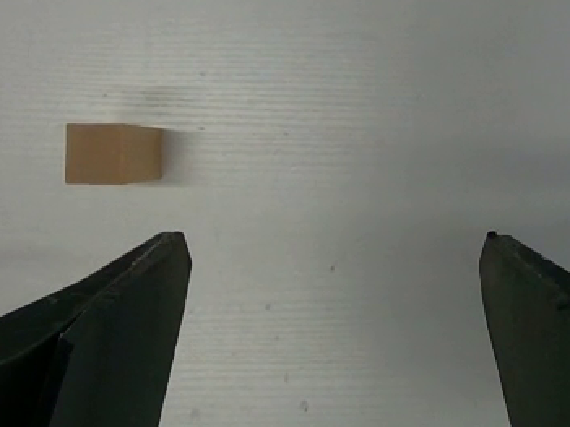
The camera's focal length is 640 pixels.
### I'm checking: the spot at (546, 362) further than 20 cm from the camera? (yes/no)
no

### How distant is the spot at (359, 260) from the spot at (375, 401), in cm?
about 6.8 cm

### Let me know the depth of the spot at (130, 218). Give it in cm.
about 31.3 cm

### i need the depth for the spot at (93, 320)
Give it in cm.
about 9.9 cm

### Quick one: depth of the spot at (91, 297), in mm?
about 106 mm

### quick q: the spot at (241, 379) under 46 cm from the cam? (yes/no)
yes

